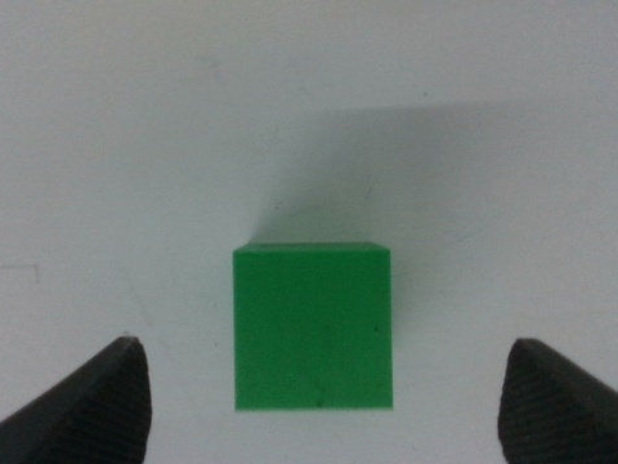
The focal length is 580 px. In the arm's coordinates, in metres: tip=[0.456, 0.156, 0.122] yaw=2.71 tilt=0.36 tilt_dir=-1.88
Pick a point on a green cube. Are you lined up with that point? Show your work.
Green cube: pixel (312, 288)
Spot straight below the gripper: (321, 331)
Offset right in the picture: about -0.003 m
Offset up in the picture: about 0.013 m
Picture right, in the arm's axes = (cos(yaw), sin(yaw)) = (cos(2.71), sin(2.71)) = (-0.908, 0.418)
Picture up, in the arm's axes = (-sin(yaw), cos(yaw)) = (-0.418, -0.908)
Move = offset right * picture right + offset up * picture up = -0.003 * (-0.908, 0.418) + 0.013 * (-0.418, -0.908) = (-0.003, -0.013) m
New position = tip + move = (0.456, 0.156) + (-0.003, -0.013) = (0.453, 0.143) m
Distance to move = sqrt((-0.003)^2 + (-0.013)^2) = 0.013 m
Lined up (within 0.02 m)? 0.013 < 0.02, so yes
